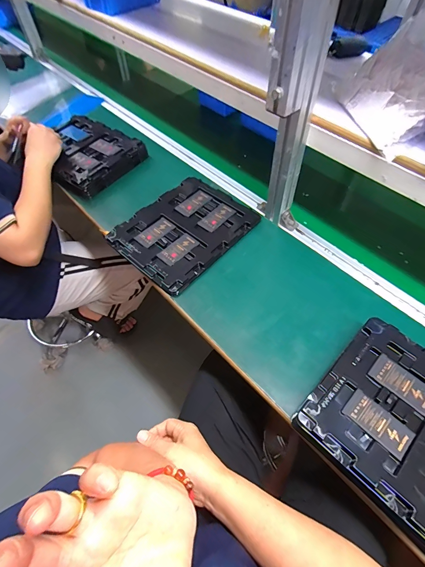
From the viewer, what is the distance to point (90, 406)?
1325mm

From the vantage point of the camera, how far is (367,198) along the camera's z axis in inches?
34.97

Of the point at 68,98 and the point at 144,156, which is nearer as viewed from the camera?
the point at 144,156

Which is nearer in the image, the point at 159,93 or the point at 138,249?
the point at 138,249

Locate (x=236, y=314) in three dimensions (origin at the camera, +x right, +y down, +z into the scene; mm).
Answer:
(46, 60, 583)

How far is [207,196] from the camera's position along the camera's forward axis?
2.391ft

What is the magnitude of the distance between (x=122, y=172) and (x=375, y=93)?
0.581 meters

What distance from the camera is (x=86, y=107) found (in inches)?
40.21

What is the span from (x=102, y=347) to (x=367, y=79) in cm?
119.8

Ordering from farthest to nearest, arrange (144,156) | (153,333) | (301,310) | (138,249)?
(153,333) > (144,156) > (138,249) > (301,310)

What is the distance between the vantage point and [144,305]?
1213mm

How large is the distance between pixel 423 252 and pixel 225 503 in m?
0.619

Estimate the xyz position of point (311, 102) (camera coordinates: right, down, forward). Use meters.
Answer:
(0.159, -0.292, 0.493)

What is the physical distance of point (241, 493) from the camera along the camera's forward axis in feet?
1.134

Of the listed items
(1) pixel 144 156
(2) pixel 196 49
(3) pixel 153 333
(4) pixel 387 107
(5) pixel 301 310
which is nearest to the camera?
(4) pixel 387 107

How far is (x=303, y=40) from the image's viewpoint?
1.316ft

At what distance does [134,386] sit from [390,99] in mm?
1286

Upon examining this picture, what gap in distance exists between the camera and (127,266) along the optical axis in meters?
0.912

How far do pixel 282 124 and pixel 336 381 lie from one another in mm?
429

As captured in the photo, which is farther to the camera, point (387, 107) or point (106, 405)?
point (106, 405)

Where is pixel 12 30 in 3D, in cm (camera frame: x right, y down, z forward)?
(-88.7, -112.3, 135.4)

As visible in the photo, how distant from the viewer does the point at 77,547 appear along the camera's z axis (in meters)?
0.173

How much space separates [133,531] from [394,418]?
14.82 inches
